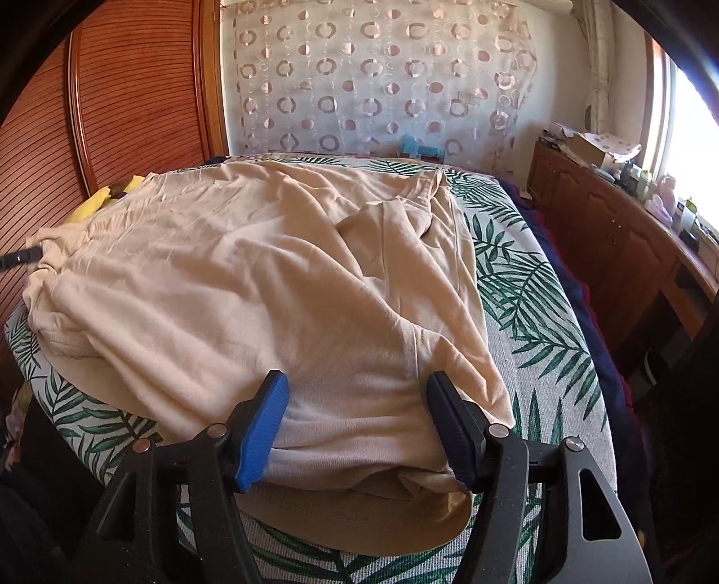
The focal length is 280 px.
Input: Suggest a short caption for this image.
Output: A robot gripper reaches toward a piece of clothing laid out on a bed.
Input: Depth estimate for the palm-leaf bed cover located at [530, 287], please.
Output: About 8.1in.
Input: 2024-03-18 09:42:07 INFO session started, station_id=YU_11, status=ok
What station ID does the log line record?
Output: YU_11
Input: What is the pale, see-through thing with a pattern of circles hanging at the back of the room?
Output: It is a sheer curtain.
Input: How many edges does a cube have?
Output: A cube has twelve edges.
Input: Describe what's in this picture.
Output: A beige garment lies spread over a bed with a leafy cover, with black and blue gripper jaws in front and wooden furniture around the room.
